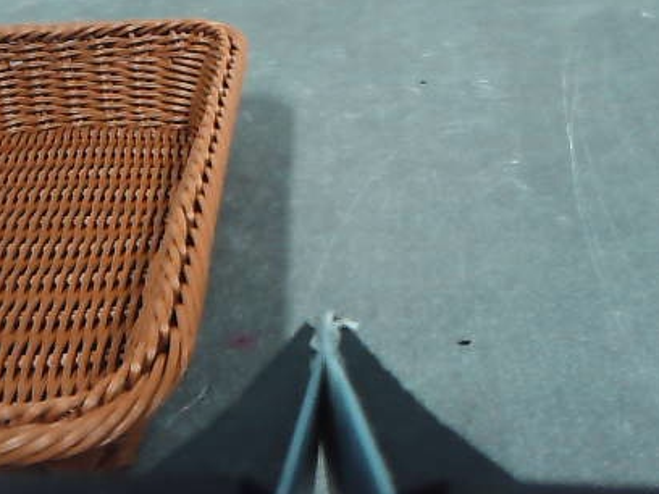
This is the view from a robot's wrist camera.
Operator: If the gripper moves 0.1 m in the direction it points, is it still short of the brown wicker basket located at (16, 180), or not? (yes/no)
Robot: Yes
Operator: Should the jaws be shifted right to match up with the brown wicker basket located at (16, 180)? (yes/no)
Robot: No
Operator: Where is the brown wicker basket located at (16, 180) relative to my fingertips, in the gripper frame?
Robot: Left: 0.157 m, down: 0.051 m and forward: 0.228 m
